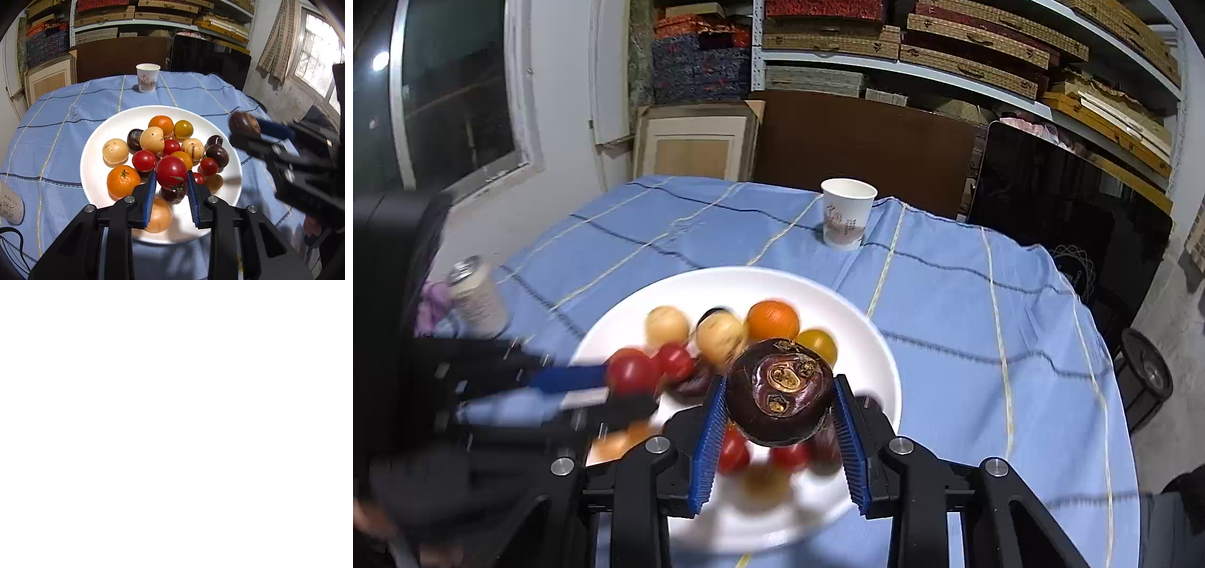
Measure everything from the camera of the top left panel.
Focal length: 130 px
<question>Camera distance of the white plate @ column 95, row 155?
[A] 186 mm
[B] 47 mm
[C] 93 mm</question>
<answer>[A]</answer>
<question>How far does the camera sit from the white paper cup @ column 148, row 78?
[A] 566 mm
[B] 350 mm
[C] 217 mm
[D] 916 mm</question>
<answer>[B]</answer>
<question>I'm trying to tell which is farther from the camera, the point at column 129, row 175 or the red tomato @ column 170, row 171.
[A] the point at column 129, row 175
[B] the red tomato @ column 170, row 171</question>
<answer>[A]</answer>
<question>Estimate how far from the lens the point at column 59, row 152 is.
[A] 796 mm
[B] 99 mm
[C] 198 mm
[D] 397 mm</question>
<answer>[C]</answer>
<question>Is it more than 140 mm from the camera to the point at column 243, row 214?
[A] Yes
[B] No</question>
<answer>[B]</answer>
<question>From where this photo was taken, how far away is the point at column 134, row 35?
[A] 866 mm
[B] 1278 mm</question>
<answer>[A]</answer>
<question>Distance of the white paper cup @ column 148, row 78 relative to the red tomato @ column 170, row 171?
[A] 467 mm
[B] 324 mm</question>
<answer>[B]</answer>
